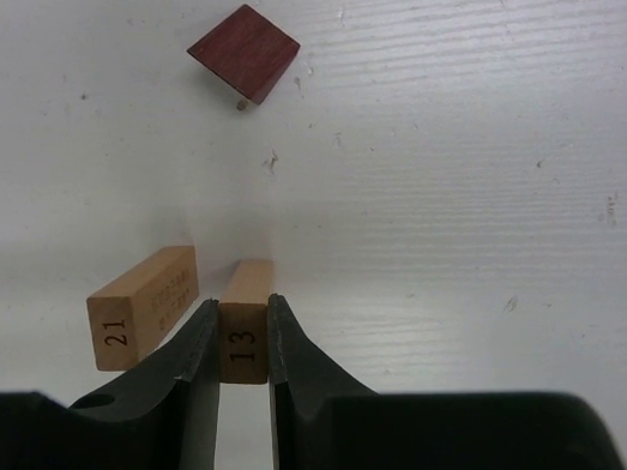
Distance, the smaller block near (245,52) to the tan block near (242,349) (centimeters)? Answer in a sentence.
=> From the smaller block near (245,52) to the tan block near (242,349) it is 11.1 centimeters.
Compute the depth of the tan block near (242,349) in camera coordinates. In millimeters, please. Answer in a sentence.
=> Along the camera's viewing axis, the tan block near (242,349) is 139 millimeters out.
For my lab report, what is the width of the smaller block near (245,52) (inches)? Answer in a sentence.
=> The breadth of the smaller block near (245,52) is about 1.2 inches.
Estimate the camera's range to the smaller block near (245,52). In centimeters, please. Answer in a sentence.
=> The estimated depth of the smaller block near (245,52) from the camera is 17.9 centimeters.
